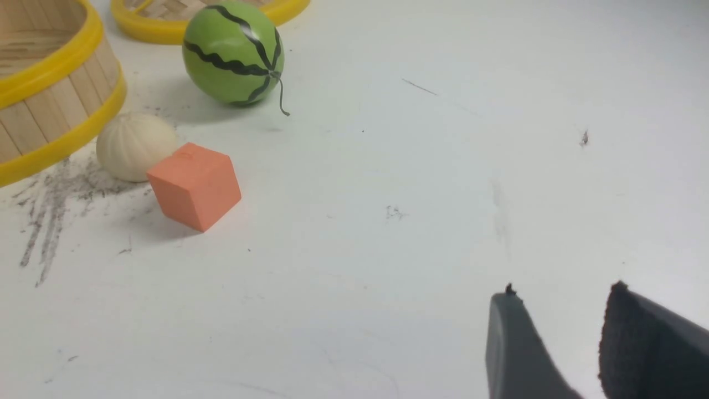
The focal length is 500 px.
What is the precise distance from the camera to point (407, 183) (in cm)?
33.3

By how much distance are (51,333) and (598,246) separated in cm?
29.9

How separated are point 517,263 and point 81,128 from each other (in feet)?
1.07

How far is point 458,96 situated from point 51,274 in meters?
0.31

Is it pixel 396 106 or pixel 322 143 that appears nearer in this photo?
pixel 322 143

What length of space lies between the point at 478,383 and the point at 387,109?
0.766 feet

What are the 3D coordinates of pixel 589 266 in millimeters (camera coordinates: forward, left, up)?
(274, -122, -32)

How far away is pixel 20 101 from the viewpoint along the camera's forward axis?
1.092 ft

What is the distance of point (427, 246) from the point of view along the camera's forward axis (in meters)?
0.29

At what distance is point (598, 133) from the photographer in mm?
359

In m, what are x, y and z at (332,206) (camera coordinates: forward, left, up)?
(0.321, 0.021, 0.001)

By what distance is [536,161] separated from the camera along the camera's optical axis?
1.120 feet

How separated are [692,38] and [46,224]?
537 millimetres

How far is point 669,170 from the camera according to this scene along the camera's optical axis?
326 mm

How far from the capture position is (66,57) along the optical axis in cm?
35.3

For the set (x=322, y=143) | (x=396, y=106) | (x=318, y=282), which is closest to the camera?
(x=318, y=282)

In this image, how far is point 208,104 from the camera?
16.46 inches

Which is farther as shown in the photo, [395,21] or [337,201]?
[395,21]

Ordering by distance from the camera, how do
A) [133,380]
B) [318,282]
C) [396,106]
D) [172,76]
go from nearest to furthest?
[133,380] → [318,282] → [396,106] → [172,76]

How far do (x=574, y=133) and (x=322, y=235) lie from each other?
0.648 feet

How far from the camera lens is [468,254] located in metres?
0.29

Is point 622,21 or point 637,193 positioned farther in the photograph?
point 622,21

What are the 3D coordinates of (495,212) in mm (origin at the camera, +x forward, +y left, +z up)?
(308, -80, -2)
